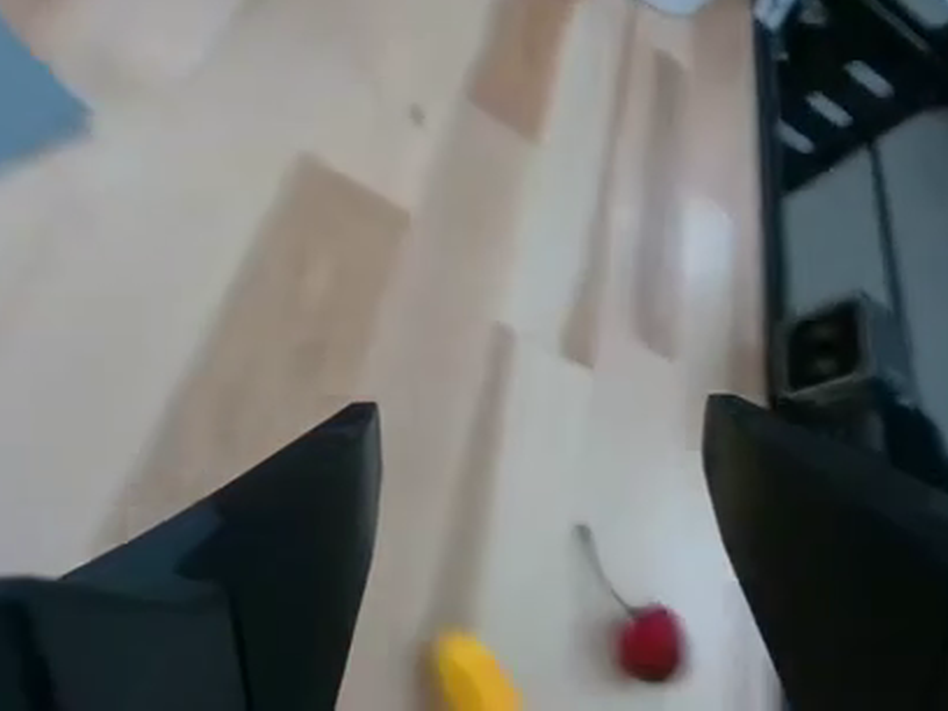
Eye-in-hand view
> Gripper needs to go left or right to reach the round cherry located at 651,642?
Right
> how much further does the gripper need to advance to be level with the round cherry located at 651,642
Roughly 89 mm
> Looking at the wrist camera feed, what's the up/down separation between the round cherry located at 651,642 and the gripper's pointing line?
127 mm down
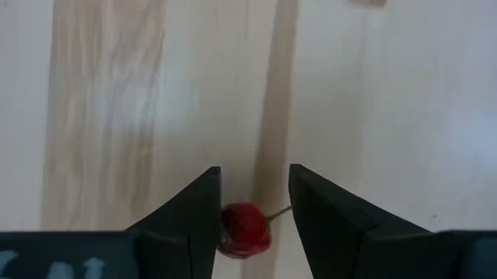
> Looking at the wrist camera feed, what's the up/down separation between the small red cherry and the gripper's pointing line?
14 mm down
